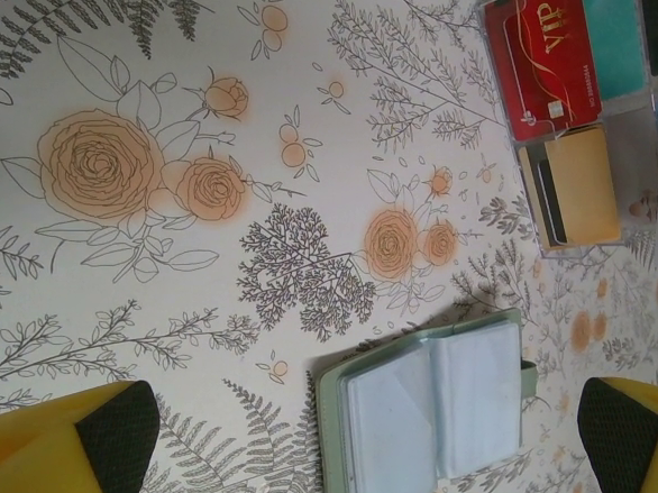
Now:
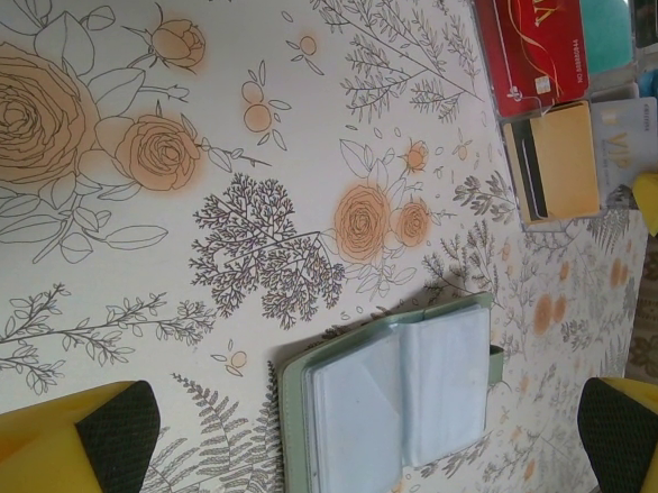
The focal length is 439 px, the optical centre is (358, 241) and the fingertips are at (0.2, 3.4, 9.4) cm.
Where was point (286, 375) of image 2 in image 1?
[323, 384]
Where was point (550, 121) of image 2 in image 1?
[565, 144]
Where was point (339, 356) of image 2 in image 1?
[372, 367]
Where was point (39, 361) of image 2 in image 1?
[117, 364]
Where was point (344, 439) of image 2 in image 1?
[378, 446]
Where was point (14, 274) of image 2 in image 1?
[98, 292]
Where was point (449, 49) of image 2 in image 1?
[469, 82]
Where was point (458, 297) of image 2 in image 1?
[488, 313]
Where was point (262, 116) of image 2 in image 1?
[297, 153]
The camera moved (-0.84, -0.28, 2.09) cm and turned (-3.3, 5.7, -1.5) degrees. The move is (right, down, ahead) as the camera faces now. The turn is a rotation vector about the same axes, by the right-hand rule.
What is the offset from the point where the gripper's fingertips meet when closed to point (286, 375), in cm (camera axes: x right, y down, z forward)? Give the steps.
Same point in image 1: (323, 384)
Lens distortion: small
With the camera's turn undone = (323, 384) rotated by (3.3, -5.7, 1.5) degrees = (276, 357)
Disparity in y = 357 − 375 = -18 px
Pixels from centre = 357 − 241 = 116 px
Depth = (focal length × move down − pixels from centre × move ahead) / disparity = (439 × (-0.28) − 116 × 2.09) / (-18) = (-122.92 − 242.44) / (-18) = -365.36 / (-18) = 20.3 cm
Right of the camera = (x − centre x) × depth / focal length = (286 − 358) × 20.3 / 439 = -3.3 cm
Down from the camera = (y − centre y) × depth / focal length = (375 − 241) × 20.3 / 439 = 6.2 cm
Offset = (right, down, depth) − fingertips = (-3.3, 6.2, 20.3) − (0.2, 3.4, 9.4) = (-3.5, 2.8, 10.9) cm
Between the fingers? no
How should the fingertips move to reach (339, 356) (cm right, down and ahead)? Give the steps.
Same point in image 1: (372, 367)
Lens distortion: small
With the camera's turn undone = (372, 367) rotated by (3.3, -5.7, 1.5) degrees = (325, 340)
Disparity in y = 340 − 356 = -16 px
Pixels from centre = 340 − 241 = 99 px
Depth = (focal length × move down − pixels from centre × move ahead) / disparity = (439 × (-0.28) − 99 × 2.09) / (-16) = (-122.92 − 206.91) / (-16) = -329.83 / (-16) = 20.6 cm
Right of the camera = (x − centre x) × depth / focal length = (339 − 358) × 20.6 / 439 = -0.9 cm
Down from the camera = (y − centre y) × depth / focal length = (356 − 241) × 20.6 / 439 = 5.4 cm
Offset = (right, down, depth) − fingertips = (-0.9, 5.4, 20.6) − (0.2, 3.4, 9.4) = (-1.1, 2.0, 11.2) cm
Between the fingers? no
